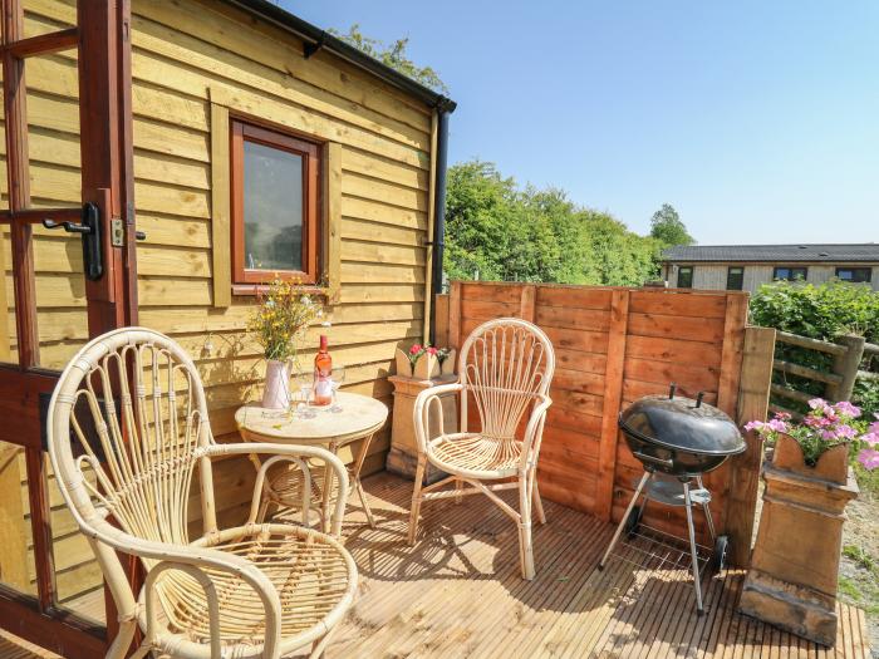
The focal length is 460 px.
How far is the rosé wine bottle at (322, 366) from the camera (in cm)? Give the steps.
Opposite edges: (324, 335), (322, 405)
Real size ≈ 33.4 cm
Size in pixels = √((324 - 322)² + (405 - 335)²) = 70 px
Depth = focal length · real size / size in pixels = 460 · 33.4 / 70 = 219.5 cm
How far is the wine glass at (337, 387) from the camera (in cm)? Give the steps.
Opposite edges: (339, 367), (336, 412)
Real size ≈ 21.5 cm
Size in pixels = √((339 - 336)² + (412 - 367)²) = 45 px
Depth = focal length · real size / size in pixels = 460 · 21.5 / 45 = 219.8 cm
